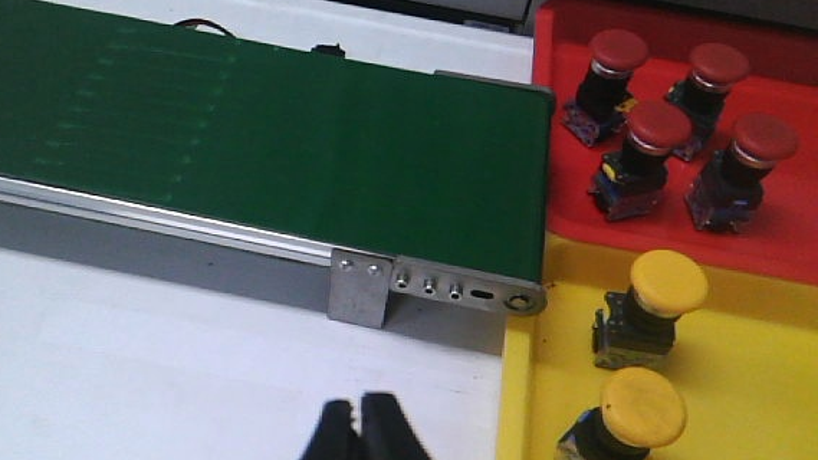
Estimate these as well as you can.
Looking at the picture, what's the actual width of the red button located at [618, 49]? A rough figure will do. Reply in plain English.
Close to 36 mm.
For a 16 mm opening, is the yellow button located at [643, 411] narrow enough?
nope
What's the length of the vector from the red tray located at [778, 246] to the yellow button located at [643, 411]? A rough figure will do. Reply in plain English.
Around 233 mm, point to point.
